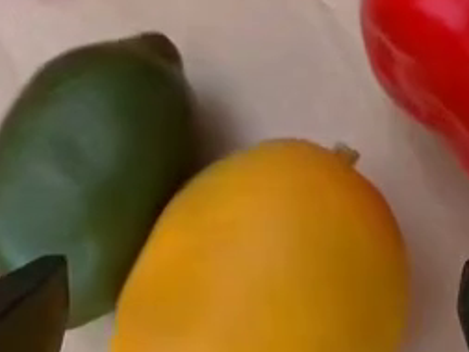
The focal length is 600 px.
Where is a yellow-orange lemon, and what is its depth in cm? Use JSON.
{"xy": [260, 317], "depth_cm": 10.7}
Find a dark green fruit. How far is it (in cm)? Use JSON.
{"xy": [84, 178], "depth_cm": 13.8}
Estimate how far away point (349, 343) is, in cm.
10.9
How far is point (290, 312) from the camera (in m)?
0.107
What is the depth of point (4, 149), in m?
0.149
